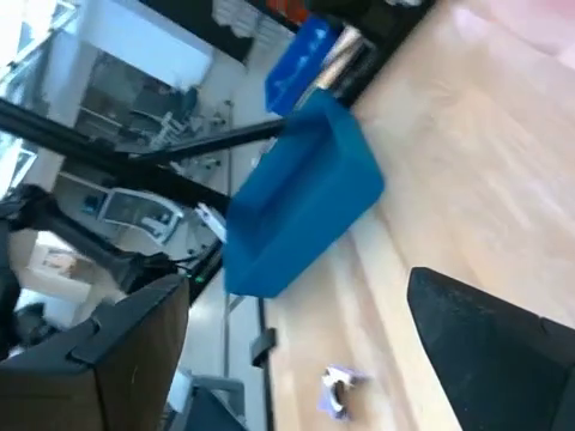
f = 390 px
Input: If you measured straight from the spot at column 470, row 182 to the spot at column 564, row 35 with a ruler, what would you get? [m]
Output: 0.130m
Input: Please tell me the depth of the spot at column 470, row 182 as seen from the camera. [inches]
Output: 13.3in
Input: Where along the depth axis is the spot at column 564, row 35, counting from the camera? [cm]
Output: 31.5cm
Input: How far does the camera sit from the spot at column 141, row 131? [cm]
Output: 426.9cm
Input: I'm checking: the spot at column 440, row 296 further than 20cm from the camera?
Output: no
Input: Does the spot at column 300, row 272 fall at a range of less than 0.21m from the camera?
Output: no
